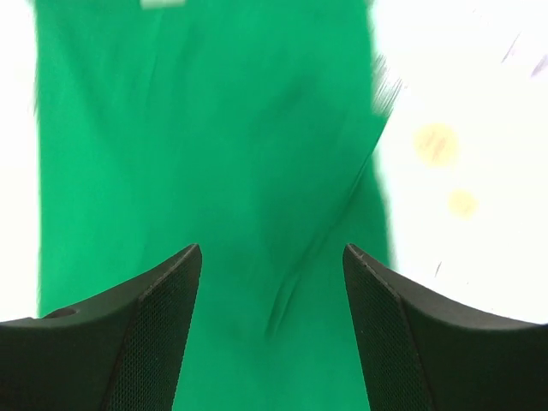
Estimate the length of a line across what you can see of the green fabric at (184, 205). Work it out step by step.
Physical span ≈ 24.3 cm
Opposite edges: (41, 205), (382, 205)
Span in pixels = 382 - 41 = 341 px
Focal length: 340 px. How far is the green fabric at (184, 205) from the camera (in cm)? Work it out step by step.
Distance from the camera = focal length × physical span / span in pixels = 340 × 24.3 / 341 = 24.2 cm
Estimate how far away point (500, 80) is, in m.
0.202
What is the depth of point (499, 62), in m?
0.203
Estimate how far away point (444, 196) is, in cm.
20.8
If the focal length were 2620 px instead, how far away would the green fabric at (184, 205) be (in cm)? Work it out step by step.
Distance from the camera = focal length × physical span / span in pixels = 2620 × 24.3 / 341 = 186.7 cm
